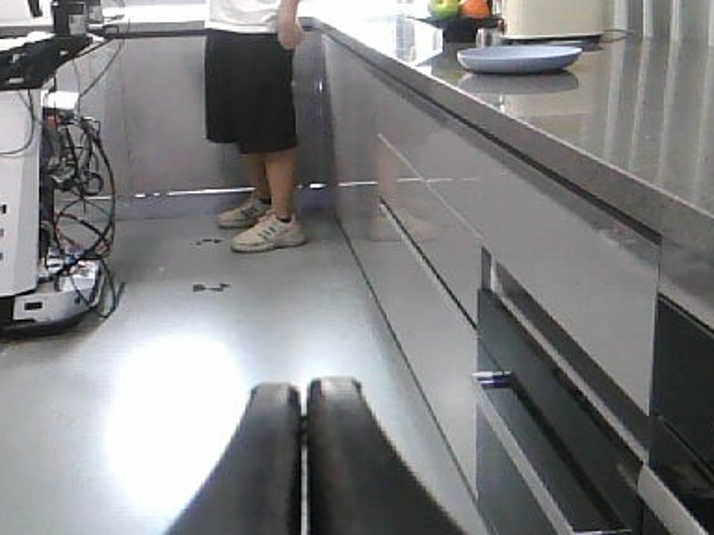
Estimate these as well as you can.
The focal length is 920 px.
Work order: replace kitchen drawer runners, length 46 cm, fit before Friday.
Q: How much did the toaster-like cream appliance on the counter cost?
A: I can't tell its price from the photo.
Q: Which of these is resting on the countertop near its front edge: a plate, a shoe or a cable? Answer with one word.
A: Plate
Q: Depth estimate for the drawer fronts at pixel (545, 272), please. (in metres)
A: About 1.16 m.
Q: Please tell me the depth of the floor at pixel (155, 402) as seen from the camera. (in metres)
A: Close to 2.16 m.
Q: Quick one: how much further out is the spot at pixel (28, 212) than the spot at pixel (253, 511)? (in metres)
A: Approximately 2.43 m.
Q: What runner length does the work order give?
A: 46 cm
Q: How far are the floor at pixel (155, 402) and the spot at pixel (586, 534) from each other? (in metres)
A: About 1.35 m apart.
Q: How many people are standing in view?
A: There is one person standing in view.
